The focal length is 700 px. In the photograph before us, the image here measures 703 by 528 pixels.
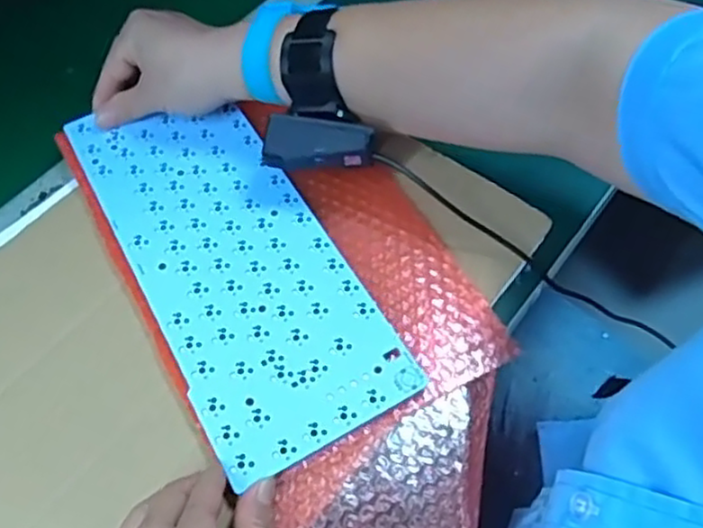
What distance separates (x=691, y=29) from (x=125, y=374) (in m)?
0.36

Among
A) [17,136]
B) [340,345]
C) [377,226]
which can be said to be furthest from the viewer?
[17,136]

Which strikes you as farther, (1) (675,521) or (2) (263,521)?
(2) (263,521)

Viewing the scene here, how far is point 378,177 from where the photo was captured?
0.49 meters

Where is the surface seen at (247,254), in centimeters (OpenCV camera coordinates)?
(-6.8, -0.6, 45.3)

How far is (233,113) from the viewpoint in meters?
0.52

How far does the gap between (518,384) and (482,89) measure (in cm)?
32.4

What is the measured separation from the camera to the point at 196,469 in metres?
0.39

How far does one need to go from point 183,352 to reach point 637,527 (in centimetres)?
26.3

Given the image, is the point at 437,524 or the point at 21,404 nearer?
the point at 437,524

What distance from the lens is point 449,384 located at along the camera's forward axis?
1.334 ft

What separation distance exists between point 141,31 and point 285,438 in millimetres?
288

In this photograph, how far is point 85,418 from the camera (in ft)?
1.37

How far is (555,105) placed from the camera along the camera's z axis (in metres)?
0.39

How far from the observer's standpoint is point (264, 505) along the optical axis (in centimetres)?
36.4

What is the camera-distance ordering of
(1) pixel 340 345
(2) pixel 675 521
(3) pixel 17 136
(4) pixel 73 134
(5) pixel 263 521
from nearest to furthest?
1. (2) pixel 675 521
2. (5) pixel 263 521
3. (1) pixel 340 345
4. (4) pixel 73 134
5. (3) pixel 17 136

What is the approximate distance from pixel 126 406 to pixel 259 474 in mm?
99

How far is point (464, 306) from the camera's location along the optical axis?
0.44 metres

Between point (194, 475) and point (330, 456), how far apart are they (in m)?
0.07

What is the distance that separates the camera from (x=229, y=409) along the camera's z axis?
396mm

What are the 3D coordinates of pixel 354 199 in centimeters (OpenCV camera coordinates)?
(0.2, -4.4, 47.9)

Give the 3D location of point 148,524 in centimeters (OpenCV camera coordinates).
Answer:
(-9.9, 12.7, 34.1)

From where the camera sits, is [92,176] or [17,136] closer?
[92,176]
